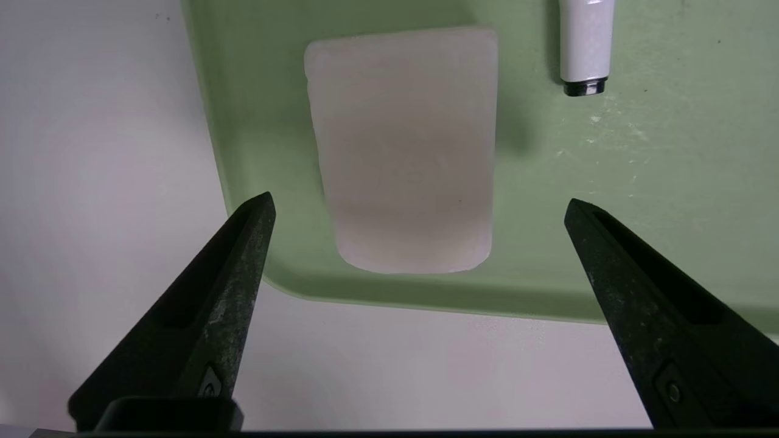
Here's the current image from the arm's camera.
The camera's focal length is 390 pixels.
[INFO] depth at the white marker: 12.1 cm
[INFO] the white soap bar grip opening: 5.8 cm
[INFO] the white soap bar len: 8.4 cm
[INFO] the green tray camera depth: 14.4 cm
